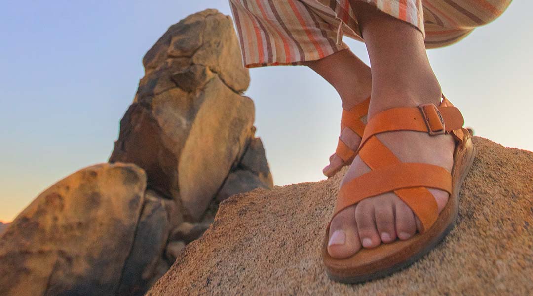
Quick sanity check: the buckle at pixel (433, 119) more than 100 centimetres out from the camera? Answer yes or no. Answer: No.
the depth at the cork footbed at pixel (409, 247)? Give it in centimetres. Answer: Around 36.1 centimetres.
i need the depth for the surface at (400, 60)
Give it in centimetres. Answer: Around 41.7 centimetres.
The surface at (416, 131) — depth? Give it in centimetres. Answer: Around 41.0 centimetres.
how about the tan leather sandal at pixel (403, 188), is it farther than 20 centimetres from the camera
Answer yes or no. Answer: Yes.
